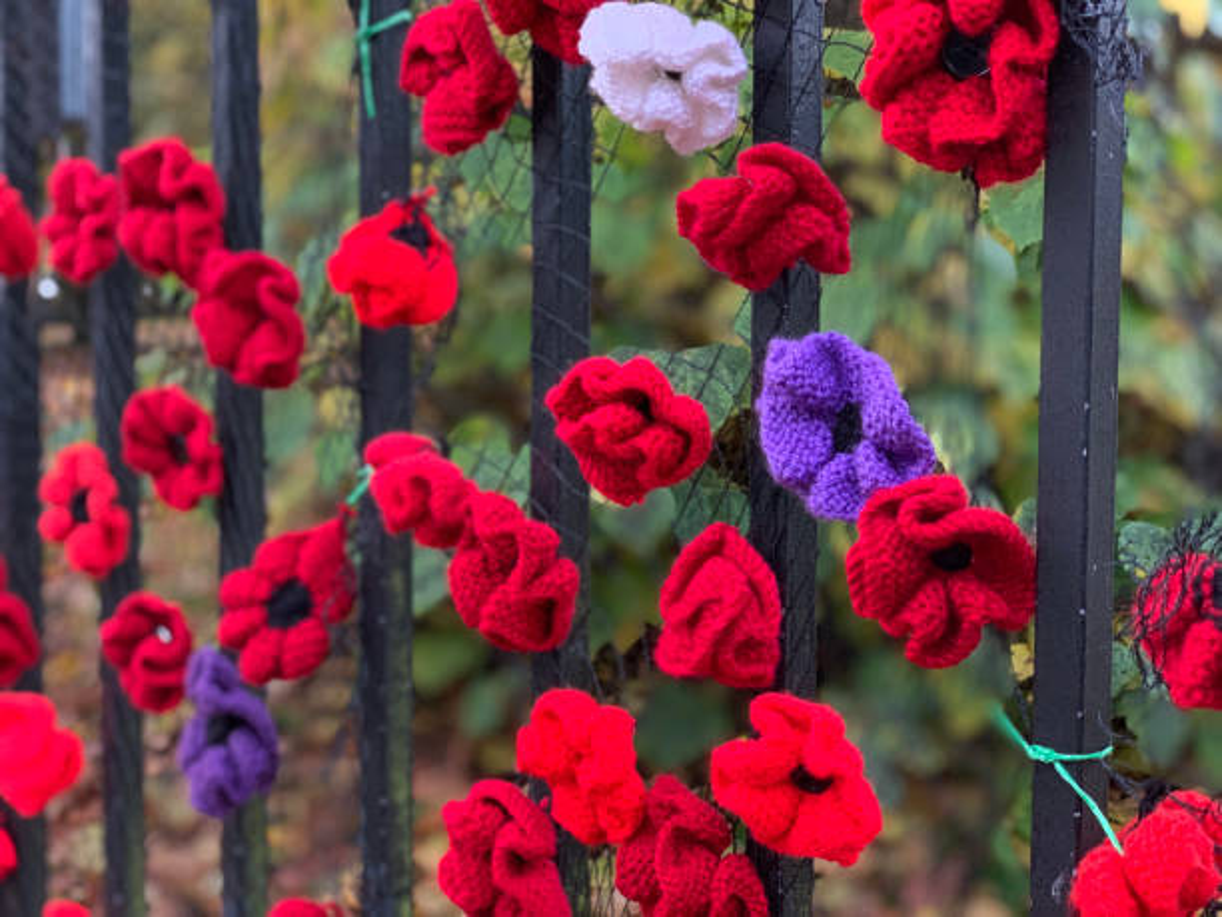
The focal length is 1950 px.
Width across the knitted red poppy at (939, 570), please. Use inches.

About 3.1 in, judging by the image.

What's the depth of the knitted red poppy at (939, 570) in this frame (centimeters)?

It's 79.0 cm away.

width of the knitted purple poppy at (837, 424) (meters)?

About 0.074 m.

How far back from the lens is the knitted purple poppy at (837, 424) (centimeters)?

About 82.2 cm from the camera.

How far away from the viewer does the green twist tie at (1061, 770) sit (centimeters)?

It's about 79.6 cm away.

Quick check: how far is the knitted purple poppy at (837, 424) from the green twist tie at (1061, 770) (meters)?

Roughly 0.169 m in a straight line.

